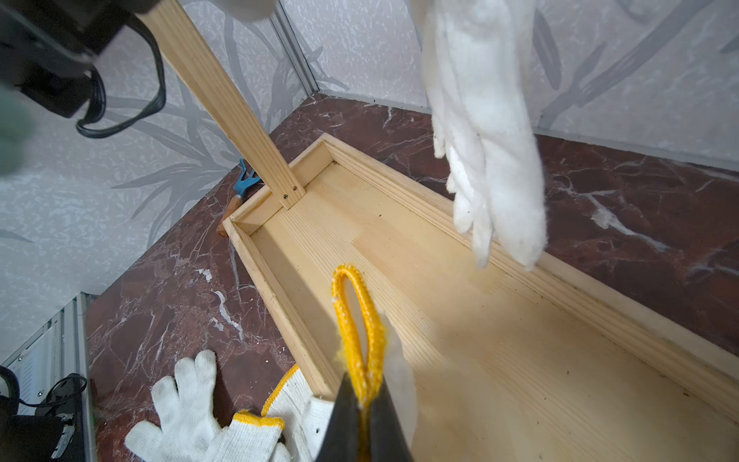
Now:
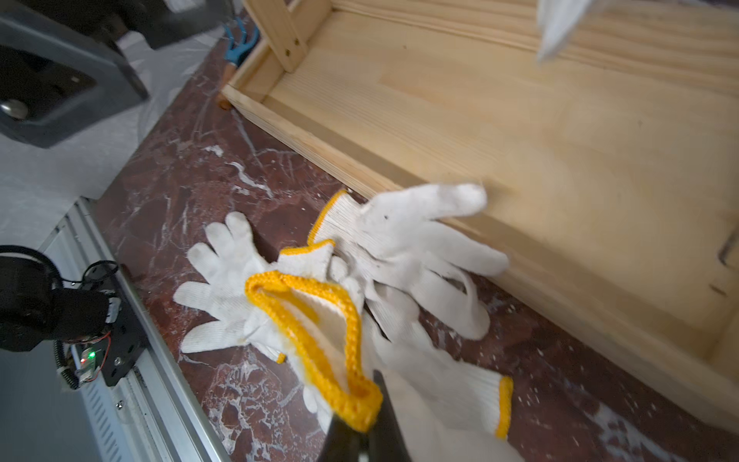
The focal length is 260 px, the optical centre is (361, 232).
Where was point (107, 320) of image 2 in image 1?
[53, 455]
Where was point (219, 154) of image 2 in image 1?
[208, 279]
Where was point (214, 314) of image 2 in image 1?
out of view
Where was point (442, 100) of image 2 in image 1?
[405, 275]
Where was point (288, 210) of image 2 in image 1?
[252, 359]
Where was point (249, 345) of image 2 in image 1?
out of view
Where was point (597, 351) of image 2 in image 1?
out of view
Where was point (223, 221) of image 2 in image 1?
[193, 357]
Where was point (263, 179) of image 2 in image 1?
[238, 316]
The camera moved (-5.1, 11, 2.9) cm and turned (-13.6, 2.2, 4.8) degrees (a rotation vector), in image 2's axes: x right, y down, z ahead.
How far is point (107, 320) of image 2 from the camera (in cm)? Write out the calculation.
In image 1: (53, 455)
Lens distortion: small, but non-square pixels can throw off triangulation
Depth: about 36.3 cm
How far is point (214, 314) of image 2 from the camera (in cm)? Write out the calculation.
In image 1: out of view, so can't triangulate
Depth: about 31.4 cm
